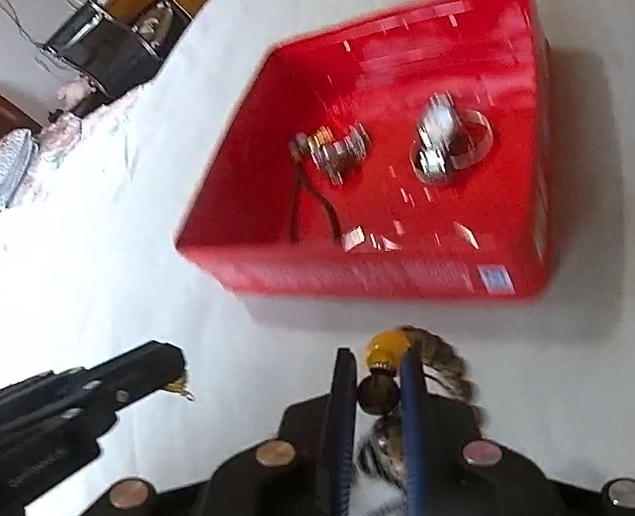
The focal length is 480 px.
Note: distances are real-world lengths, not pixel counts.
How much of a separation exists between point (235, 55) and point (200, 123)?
0.135 m

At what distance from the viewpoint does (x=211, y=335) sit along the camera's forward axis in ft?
1.233

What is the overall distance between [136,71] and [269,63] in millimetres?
2187

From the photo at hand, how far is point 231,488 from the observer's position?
0.072m

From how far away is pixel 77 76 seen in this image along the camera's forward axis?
8.319 ft

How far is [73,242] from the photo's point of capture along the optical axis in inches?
24.60

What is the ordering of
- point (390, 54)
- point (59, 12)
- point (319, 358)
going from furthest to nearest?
1. point (59, 12)
2. point (390, 54)
3. point (319, 358)

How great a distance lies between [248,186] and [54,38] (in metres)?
2.330

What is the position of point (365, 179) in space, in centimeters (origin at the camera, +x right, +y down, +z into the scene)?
(3.7, -6.2, 36.6)

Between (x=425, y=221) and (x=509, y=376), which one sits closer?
(x=509, y=376)

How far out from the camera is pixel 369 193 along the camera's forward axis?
14.06 inches

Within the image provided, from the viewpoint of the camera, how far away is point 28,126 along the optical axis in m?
2.305

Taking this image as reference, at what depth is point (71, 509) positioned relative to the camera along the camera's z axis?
0.378m

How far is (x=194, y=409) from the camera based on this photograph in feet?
1.147

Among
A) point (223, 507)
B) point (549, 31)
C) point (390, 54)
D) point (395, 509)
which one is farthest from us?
point (390, 54)

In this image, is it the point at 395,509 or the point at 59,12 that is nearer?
the point at 395,509

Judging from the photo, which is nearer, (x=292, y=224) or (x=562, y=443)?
(x=562, y=443)

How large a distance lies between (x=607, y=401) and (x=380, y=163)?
243 millimetres

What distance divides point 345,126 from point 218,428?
276 millimetres

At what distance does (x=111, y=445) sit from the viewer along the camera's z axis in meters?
0.385

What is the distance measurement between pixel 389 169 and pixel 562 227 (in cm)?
14.6

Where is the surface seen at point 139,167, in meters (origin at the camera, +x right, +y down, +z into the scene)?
(-0.246, -0.121, 0.608)

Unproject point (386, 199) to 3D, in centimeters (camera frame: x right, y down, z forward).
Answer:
(5.1, -4.3, 34.5)
